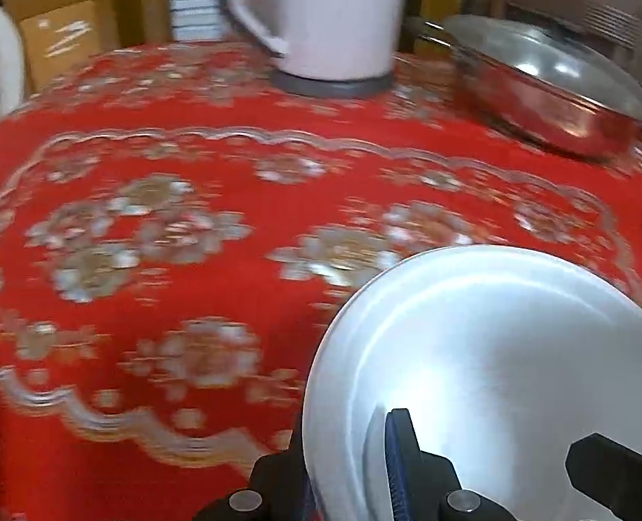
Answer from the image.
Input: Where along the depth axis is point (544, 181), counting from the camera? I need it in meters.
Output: 0.330 meters, roughly.
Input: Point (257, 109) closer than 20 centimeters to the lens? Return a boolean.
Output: false
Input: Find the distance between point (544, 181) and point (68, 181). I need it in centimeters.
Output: 40.9 centimeters
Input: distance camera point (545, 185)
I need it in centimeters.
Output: Maybe 32.7 centimeters.
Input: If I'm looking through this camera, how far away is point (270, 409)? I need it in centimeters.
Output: Its depth is about 18.5 centimeters.
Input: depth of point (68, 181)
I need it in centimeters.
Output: 31.5 centimeters.
